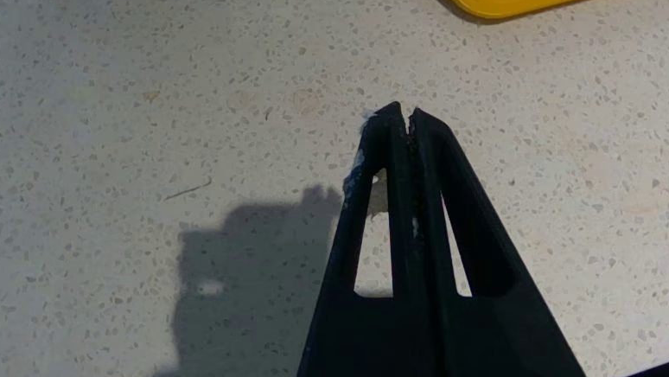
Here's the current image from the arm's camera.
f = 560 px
please estimate depth for the spot at pixel [643, 15] around 0.318 m
Is the gap between the camera and the spot at pixel [613, 121] smaller than 0.69 m? Return a boolean. true
What's the distance to the spot at pixel [432, 84] from the camera position? around 0.315 m
Please give distance of the spot at pixel [651, 340] from the spot at pixel [643, 15]. around 0.183 m
Range to the spot at pixel [72, 270]? around 0.299 m
How far is the spot at pixel [72, 270] away from the spot at pixel [510, 168]? around 0.236 m
